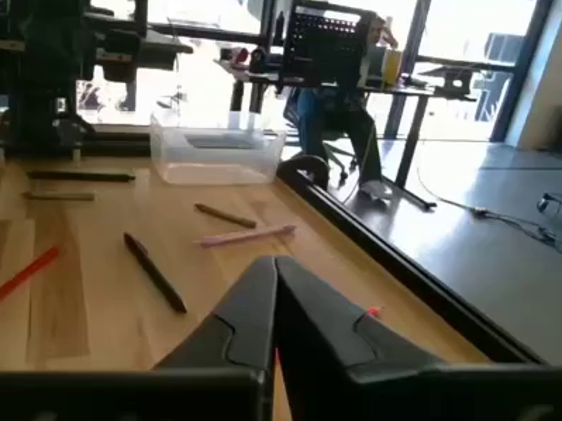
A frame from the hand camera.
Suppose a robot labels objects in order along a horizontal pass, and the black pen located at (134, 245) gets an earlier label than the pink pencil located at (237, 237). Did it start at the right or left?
left
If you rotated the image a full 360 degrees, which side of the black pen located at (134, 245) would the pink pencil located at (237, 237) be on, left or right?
right
